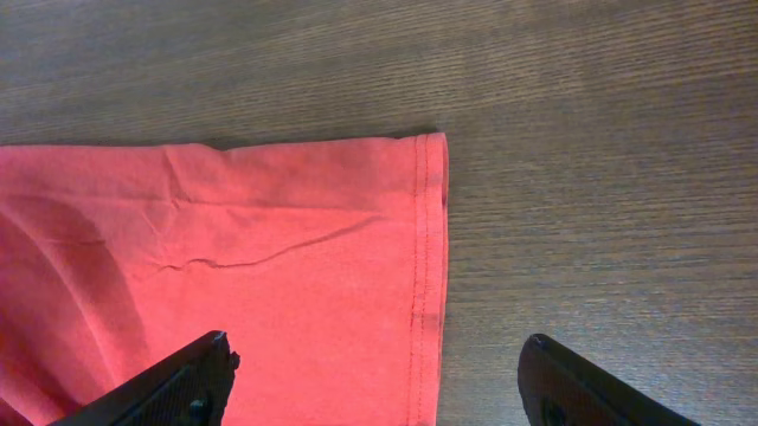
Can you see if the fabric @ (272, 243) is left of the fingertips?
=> Yes.
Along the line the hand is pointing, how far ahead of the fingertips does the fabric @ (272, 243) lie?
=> 12.2cm.
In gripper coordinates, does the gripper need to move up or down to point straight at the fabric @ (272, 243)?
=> Down.
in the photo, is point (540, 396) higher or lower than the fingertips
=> Lower.
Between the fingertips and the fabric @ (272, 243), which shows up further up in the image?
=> The fabric @ (272, 243).
